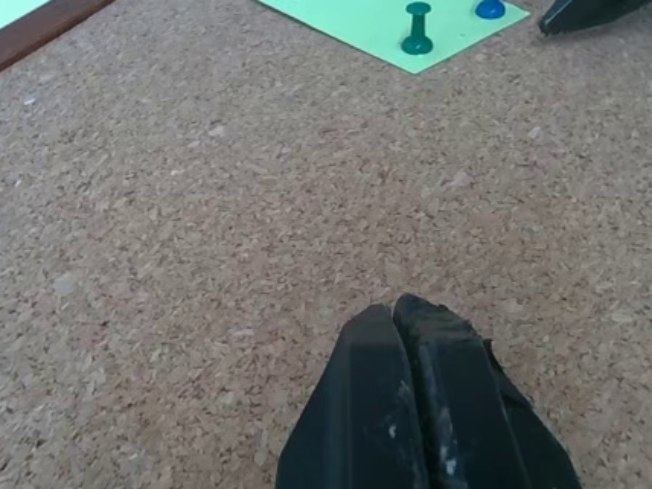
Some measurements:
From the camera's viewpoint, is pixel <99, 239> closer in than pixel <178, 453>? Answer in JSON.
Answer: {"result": false}
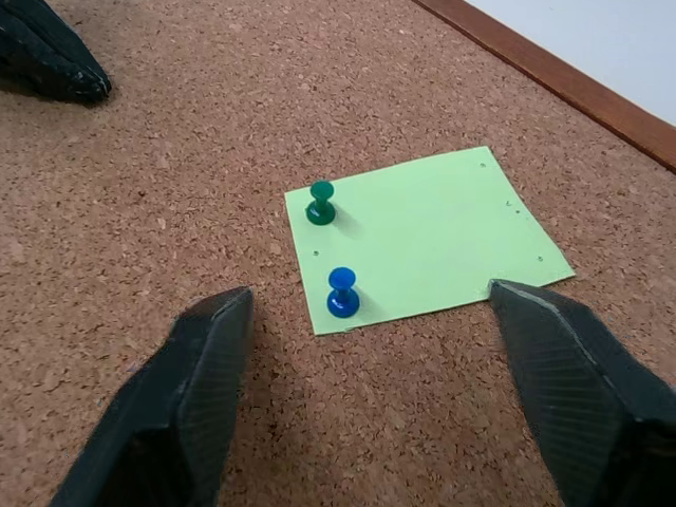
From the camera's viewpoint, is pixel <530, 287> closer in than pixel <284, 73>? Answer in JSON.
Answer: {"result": true}
